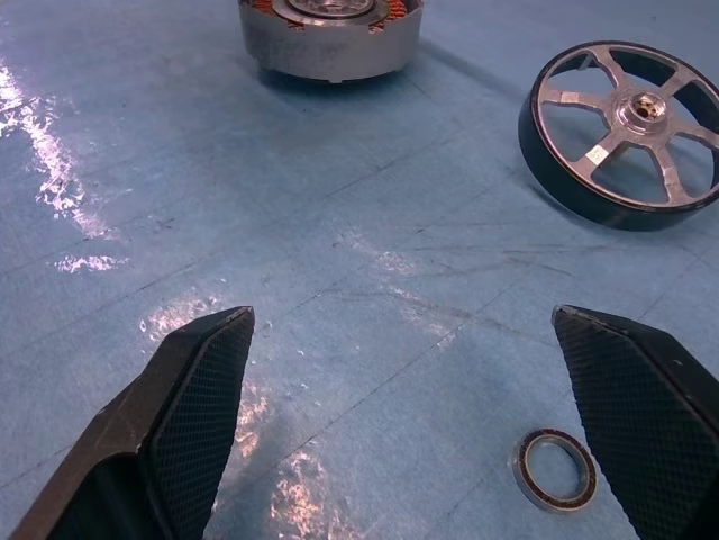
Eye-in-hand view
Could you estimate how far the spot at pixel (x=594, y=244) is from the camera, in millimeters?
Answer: 169 mm
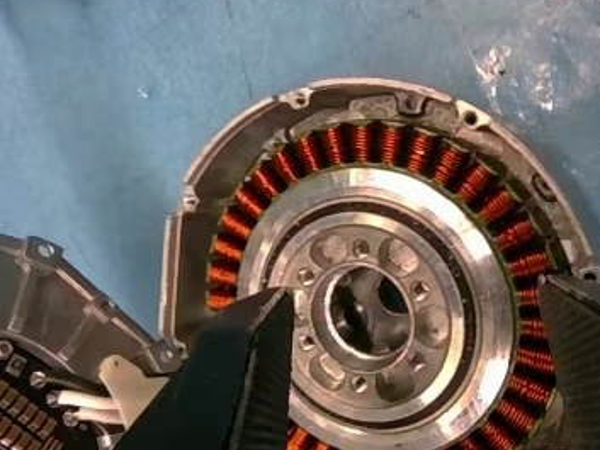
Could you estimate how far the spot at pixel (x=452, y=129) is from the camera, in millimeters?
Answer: 134 mm
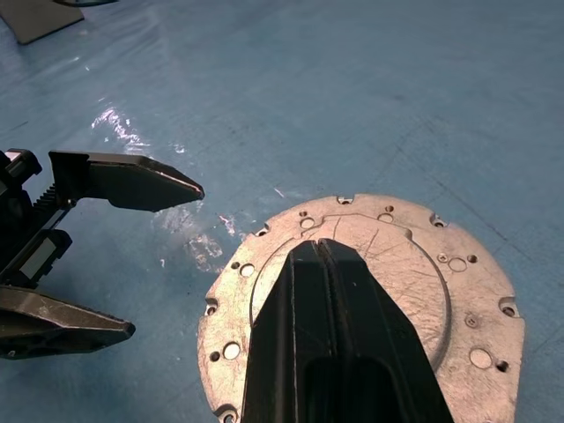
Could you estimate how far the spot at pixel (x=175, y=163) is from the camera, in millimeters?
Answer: 251 mm
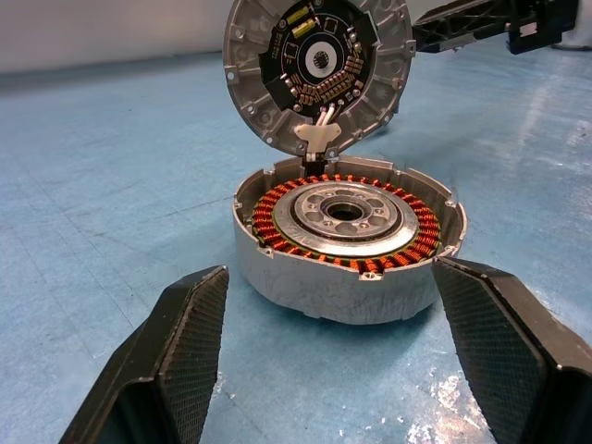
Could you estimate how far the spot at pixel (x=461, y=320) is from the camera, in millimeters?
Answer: 91 mm
